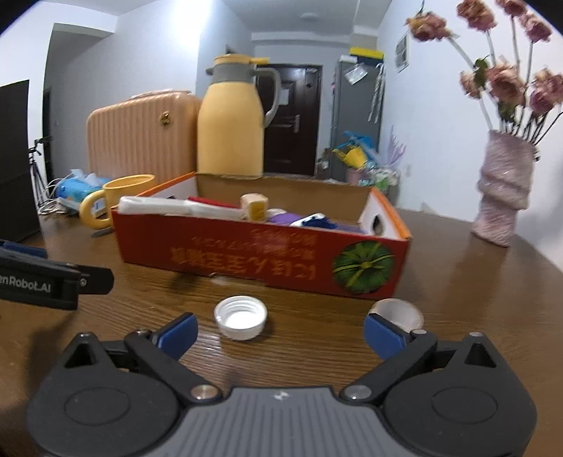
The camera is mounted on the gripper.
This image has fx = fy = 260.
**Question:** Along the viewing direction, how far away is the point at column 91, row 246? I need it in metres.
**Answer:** 0.326 metres

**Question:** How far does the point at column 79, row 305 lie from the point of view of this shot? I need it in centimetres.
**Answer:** 21.0 centimetres

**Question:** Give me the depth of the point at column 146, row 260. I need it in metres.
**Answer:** 0.281 metres

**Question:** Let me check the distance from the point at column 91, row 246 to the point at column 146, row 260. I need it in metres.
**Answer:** 0.144 metres

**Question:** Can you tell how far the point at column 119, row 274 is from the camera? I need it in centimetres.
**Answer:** 26.8 centimetres

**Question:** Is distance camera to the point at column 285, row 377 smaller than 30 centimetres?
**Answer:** yes

